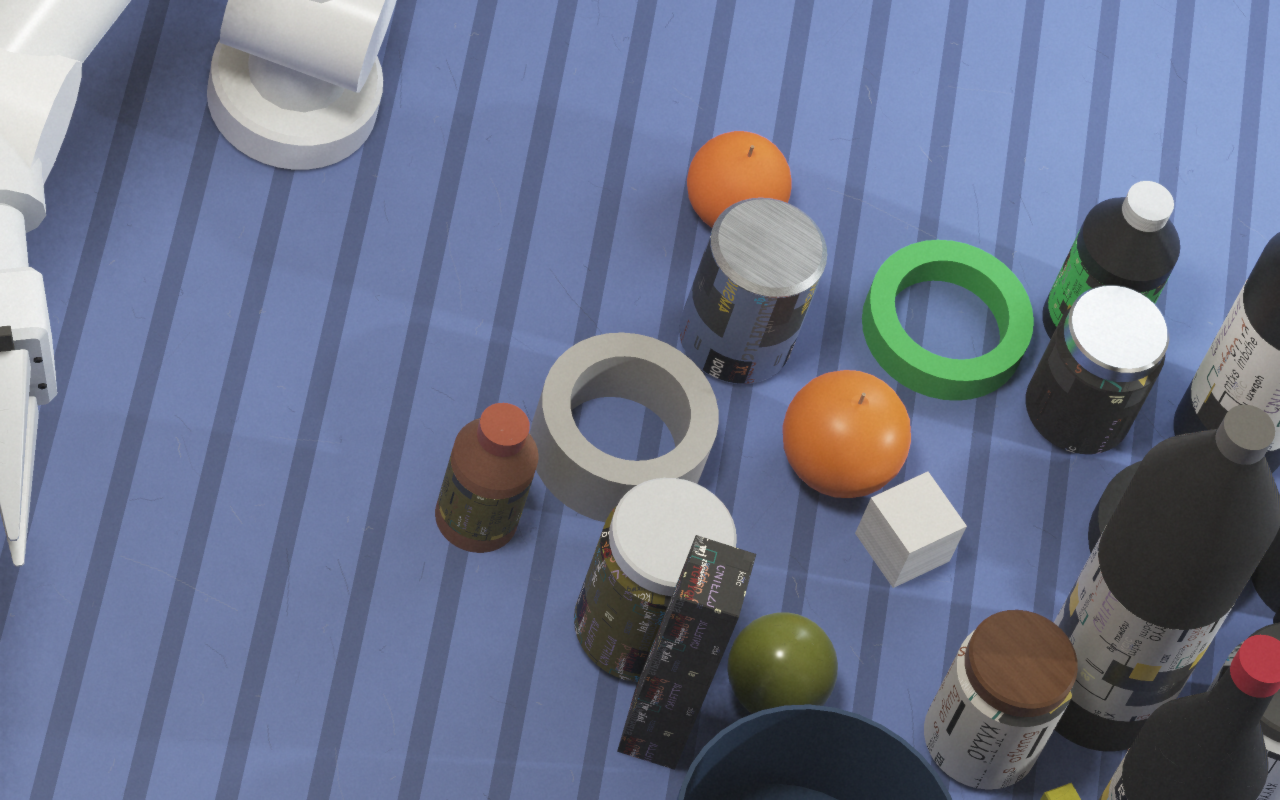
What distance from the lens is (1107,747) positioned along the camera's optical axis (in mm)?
2701

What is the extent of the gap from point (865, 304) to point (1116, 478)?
0.20 metres

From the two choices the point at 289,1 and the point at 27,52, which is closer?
the point at 27,52

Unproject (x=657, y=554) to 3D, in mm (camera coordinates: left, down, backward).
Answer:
(-10, 91, -2578)

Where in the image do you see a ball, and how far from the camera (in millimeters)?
(782, 663), 2621 millimeters

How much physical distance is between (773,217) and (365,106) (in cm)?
28.1

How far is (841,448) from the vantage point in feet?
8.89

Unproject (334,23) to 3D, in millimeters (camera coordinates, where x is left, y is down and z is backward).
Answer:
(189, -233, -2721)

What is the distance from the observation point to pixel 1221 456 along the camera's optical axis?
8.129 ft

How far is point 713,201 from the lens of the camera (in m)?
2.82

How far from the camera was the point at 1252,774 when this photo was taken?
8.112 feet

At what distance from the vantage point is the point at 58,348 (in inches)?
106.98

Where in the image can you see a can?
(752, 290)

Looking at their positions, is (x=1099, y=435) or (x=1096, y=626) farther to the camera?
(x=1099, y=435)

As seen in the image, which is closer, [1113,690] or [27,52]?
[27,52]

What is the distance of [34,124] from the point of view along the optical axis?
93.99 inches

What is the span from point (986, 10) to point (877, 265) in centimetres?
23.6

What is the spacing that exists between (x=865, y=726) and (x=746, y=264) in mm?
314

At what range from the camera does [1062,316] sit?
277.2 cm
